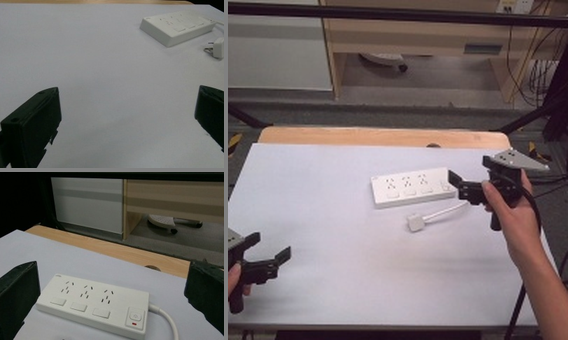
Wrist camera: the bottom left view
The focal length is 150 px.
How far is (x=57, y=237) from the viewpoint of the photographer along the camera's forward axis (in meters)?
0.571

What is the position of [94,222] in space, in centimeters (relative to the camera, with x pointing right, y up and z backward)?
(-19.5, 37.2, -169.1)

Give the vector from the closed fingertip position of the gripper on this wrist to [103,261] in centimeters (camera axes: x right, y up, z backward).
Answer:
(-2.3, -0.8, -30.3)

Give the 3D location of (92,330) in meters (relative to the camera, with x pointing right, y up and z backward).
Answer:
(-0.034, -0.131, -0.264)

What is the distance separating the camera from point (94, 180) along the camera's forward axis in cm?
143.0

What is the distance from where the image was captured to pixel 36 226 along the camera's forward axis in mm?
660

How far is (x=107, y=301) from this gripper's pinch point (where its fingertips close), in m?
0.188

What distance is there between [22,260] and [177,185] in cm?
125.2

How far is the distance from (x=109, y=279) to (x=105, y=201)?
4.236ft

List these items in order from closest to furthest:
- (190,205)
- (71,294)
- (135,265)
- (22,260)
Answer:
(71,294)
(135,265)
(22,260)
(190,205)

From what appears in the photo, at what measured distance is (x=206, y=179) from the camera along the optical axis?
81.8 cm

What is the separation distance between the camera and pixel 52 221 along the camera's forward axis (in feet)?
4.882

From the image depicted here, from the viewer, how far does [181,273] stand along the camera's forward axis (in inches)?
16.02

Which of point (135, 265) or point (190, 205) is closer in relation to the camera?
point (135, 265)

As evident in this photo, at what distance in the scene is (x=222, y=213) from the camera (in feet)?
4.018

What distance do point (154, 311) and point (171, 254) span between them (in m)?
1.285

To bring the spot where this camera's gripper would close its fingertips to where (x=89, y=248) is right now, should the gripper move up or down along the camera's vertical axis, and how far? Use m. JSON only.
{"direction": "up", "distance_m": 0.033}

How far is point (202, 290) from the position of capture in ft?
0.272

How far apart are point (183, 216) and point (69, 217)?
1.215 m

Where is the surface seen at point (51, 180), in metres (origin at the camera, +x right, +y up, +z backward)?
(-0.666, 0.829, -1.608)

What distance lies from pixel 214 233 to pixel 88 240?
5.626ft

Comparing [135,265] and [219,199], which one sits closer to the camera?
[135,265]

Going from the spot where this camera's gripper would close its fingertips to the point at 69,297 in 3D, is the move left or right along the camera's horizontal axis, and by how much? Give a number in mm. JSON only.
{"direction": "left", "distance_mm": 81}

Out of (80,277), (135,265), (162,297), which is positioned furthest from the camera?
(135,265)

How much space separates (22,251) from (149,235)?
4.887ft

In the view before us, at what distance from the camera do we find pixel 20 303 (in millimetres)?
68

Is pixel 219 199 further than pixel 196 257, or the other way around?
pixel 196 257
